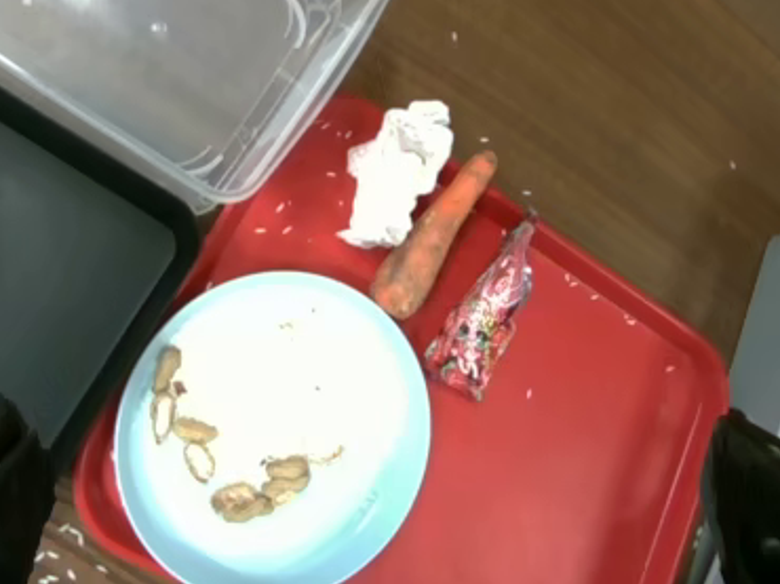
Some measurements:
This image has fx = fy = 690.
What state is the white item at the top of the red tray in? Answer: It is crumpled up.
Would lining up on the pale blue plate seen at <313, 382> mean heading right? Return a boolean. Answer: false
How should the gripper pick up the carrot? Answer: Grip it gently across its middle so it doesn't roll or slip.
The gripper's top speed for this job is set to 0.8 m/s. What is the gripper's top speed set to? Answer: 0.8 m/s
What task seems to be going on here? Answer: Clearing up a used meal tray
